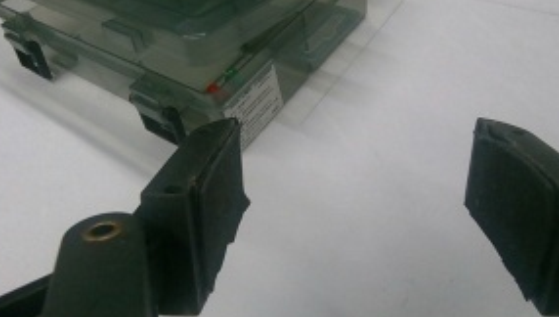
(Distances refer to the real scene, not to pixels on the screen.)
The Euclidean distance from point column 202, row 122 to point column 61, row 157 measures 8.4 centimeters.
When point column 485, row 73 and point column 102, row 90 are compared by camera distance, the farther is point column 102, row 90.
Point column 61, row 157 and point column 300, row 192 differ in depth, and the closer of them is point column 300, row 192.
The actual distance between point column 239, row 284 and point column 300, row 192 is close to 4.5 centimeters.
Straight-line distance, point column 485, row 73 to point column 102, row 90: 21.3 centimeters.
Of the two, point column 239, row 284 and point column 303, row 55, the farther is point column 303, row 55.
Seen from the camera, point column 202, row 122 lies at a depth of 19.4 centimeters.
